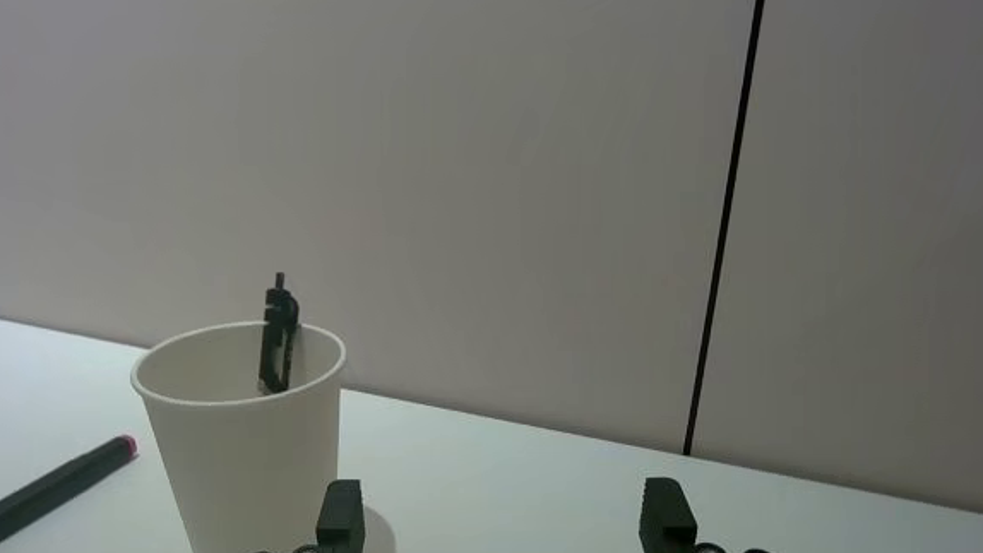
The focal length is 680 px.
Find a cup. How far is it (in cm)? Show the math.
Location: (249, 457)
Edge pixels: (172, 486), (338, 426)
Apparent span = √((338 − 172)² + (486 − 426)²) = 177 px
True span ≈ 7.1 cm
Depth = focal length × true span ÷ apparent span = 680 × 7.1 ÷ 177 = 27.3 cm
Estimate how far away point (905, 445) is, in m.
0.390
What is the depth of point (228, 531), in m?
0.278
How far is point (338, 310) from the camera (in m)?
0.501
